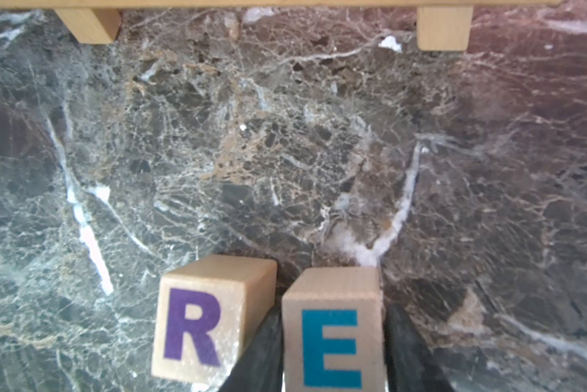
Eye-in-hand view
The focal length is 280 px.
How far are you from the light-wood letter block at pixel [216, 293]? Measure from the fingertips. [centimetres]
4.0 centimetres
